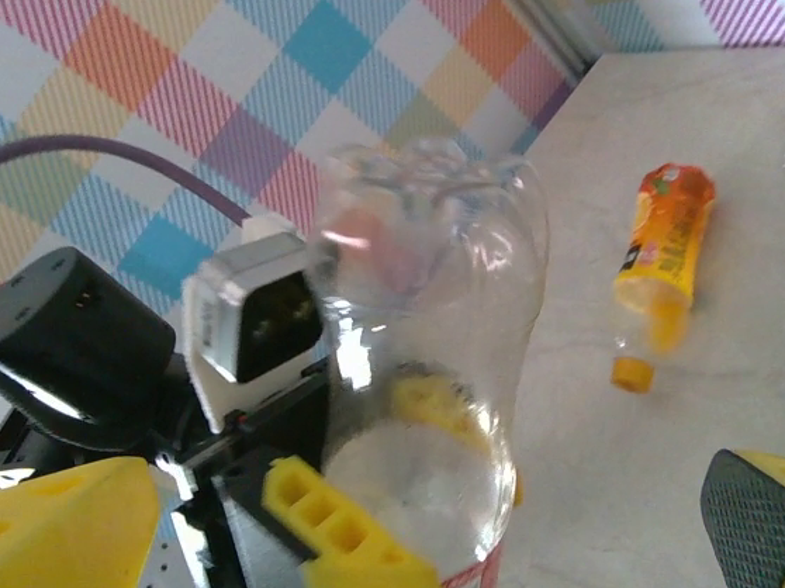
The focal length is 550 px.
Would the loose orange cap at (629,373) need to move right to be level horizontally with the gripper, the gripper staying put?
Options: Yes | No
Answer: No
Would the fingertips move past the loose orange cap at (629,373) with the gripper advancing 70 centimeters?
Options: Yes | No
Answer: Yes
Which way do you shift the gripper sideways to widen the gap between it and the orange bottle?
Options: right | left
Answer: left
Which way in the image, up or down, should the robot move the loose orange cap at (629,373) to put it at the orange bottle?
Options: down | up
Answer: up
